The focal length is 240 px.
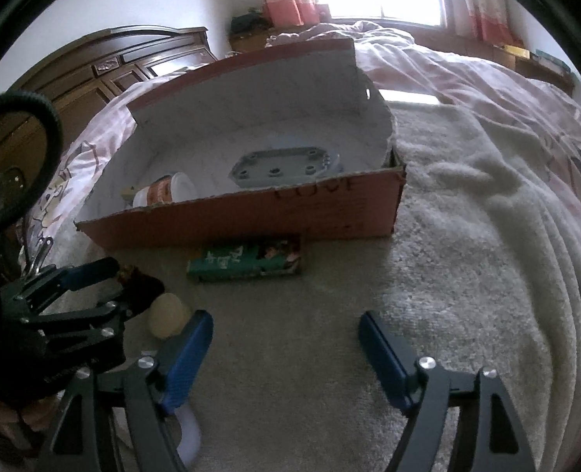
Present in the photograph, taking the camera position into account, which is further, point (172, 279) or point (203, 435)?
point (172, 279)

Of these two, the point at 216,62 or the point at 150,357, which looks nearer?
the point at 150,357

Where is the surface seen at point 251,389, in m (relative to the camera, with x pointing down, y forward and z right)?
(0.080, 0.104, -0.020)

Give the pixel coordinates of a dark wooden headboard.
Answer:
(99,74)

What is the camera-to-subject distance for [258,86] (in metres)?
0.213

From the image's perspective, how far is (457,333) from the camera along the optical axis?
96mm

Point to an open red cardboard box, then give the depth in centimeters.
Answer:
[333, 214], 12.6 centimeters

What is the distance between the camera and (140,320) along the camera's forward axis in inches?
5.53

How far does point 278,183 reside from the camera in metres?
0.149

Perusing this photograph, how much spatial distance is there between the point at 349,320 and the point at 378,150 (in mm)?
139

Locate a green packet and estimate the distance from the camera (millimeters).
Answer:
(242, 259), 140 millimeters

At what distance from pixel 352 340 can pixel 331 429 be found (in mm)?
48

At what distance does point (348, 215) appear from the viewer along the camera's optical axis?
4.95 inches

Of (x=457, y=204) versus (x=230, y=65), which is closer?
(x=457, y=204)

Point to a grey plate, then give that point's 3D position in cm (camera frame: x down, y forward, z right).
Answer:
(282, 167), at (-4.6, 15.5, -0.5)

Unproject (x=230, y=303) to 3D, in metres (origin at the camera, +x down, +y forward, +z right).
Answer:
(0.041, 0.136, -0.036)

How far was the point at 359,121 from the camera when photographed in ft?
0.708

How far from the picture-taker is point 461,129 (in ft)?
0.609

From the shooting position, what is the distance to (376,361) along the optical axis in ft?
0.271

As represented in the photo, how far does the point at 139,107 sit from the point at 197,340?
28.8 cm

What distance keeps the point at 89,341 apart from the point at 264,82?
0.255 m
